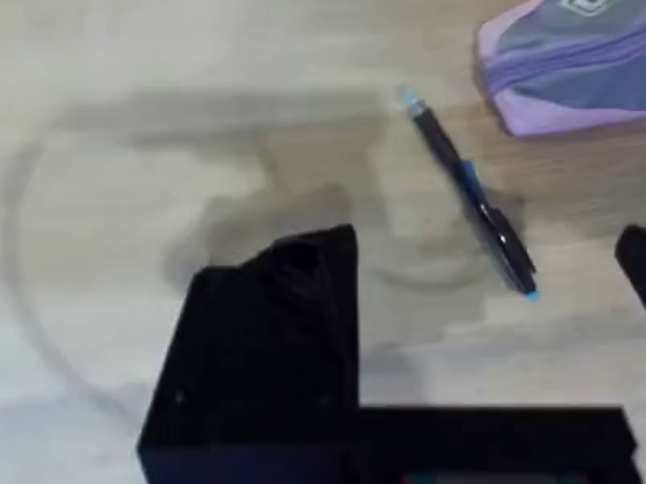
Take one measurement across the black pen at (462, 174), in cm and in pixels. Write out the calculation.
Real span ≈ 14.2 cm
Opposite edges: (411, 90), (535, 293)
Span in the image = sqrt((535 - 411)^2 + (293 - 90)^2) = 238 px
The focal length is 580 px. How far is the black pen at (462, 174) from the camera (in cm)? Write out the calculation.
Depth = focal length * real span / span in the image = 580 * 14.2 / 238 = 34.6 cm
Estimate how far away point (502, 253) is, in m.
0.348
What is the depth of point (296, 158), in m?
0.330
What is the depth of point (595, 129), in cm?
36.1
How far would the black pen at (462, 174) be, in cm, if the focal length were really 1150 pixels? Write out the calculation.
Depth = focal length * real span / span in the image = 1150 * 14.2 / 238 = 68.6 cm
